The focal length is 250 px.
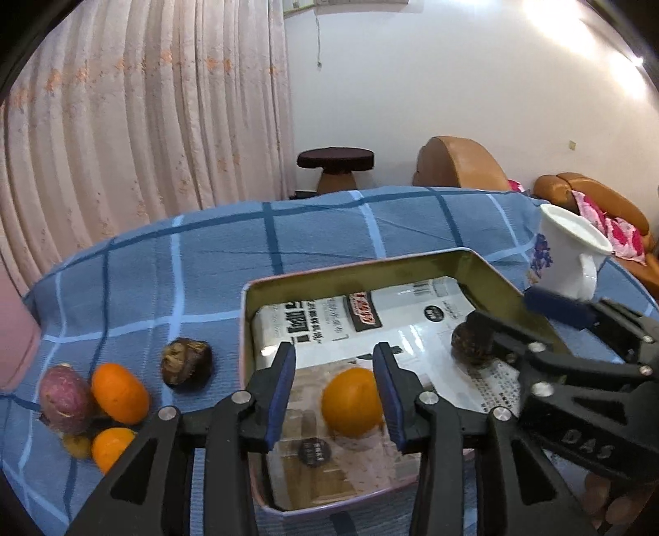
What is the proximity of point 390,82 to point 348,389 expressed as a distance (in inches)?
96.76

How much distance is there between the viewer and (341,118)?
2003 millimetres

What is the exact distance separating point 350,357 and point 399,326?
4.9 cm

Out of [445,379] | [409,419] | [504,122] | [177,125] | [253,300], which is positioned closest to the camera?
[409,419]

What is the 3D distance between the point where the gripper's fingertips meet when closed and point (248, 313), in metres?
0.07

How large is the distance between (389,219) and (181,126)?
1.29m

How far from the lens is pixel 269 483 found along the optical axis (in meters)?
0.10

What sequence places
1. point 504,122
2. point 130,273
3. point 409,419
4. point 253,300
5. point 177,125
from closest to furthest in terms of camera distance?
point 409,419, point 253,300, point 130,273, point 177,125, point 504,122

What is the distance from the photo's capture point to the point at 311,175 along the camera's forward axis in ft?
7.80

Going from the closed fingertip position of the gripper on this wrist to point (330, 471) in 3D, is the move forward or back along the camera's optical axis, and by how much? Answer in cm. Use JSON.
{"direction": "back", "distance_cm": 1.8}

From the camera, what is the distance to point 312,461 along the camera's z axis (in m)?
0.12

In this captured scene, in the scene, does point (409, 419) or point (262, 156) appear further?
point (262, 156)

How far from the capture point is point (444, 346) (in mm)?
179

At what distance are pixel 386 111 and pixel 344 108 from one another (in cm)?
38.3

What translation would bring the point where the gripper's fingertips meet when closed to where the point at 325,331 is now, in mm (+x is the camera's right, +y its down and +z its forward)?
(-4, 2, 63)

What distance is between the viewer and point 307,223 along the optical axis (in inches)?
10.10

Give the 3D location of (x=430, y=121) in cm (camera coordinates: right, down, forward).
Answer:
(89.3, -147.2, 183.2)

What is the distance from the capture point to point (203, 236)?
0.773 feet

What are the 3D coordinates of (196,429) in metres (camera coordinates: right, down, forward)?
(-0.044, 0.047, 0.064)

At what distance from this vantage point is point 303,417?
0.14 m

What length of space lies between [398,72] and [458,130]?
75.3 cm

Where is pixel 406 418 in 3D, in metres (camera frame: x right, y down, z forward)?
(0.024, 0.043, 0.070)

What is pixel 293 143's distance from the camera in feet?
7.14

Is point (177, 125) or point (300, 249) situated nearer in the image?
point (300, 249)

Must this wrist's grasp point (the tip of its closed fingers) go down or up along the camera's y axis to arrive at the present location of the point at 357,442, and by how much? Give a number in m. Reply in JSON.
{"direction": "down", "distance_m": 0.057}

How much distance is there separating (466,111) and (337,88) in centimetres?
118.9

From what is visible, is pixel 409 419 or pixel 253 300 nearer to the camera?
pixel 409 419
